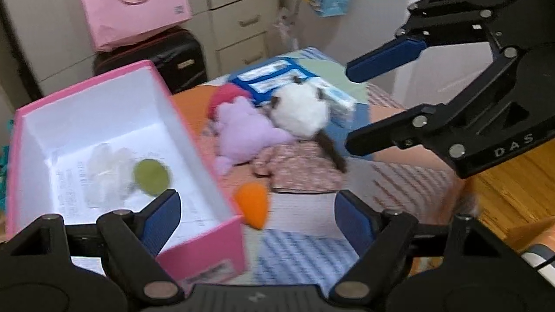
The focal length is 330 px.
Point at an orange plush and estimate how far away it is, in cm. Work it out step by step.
Location: (251, 199)
Edges: (246, 183), (264, 223)
Size in pixels = √((264 − 246)² + (223 − 183)²) = 44 px
Physical size ≈ 4.8 cm
Distance from the camera = focal length × physical size / size in pixels = 330 × 4.8 / 44 = 36.0 cm
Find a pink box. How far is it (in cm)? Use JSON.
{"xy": [125, 106], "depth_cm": 45.2}
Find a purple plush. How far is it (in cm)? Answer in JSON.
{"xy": [244, 132], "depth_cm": 41.5}
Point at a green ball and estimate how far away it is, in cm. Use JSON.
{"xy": [152, 176], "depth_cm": 37.8}
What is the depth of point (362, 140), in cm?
16.2
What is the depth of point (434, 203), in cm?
35.3
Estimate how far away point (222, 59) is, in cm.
139.0
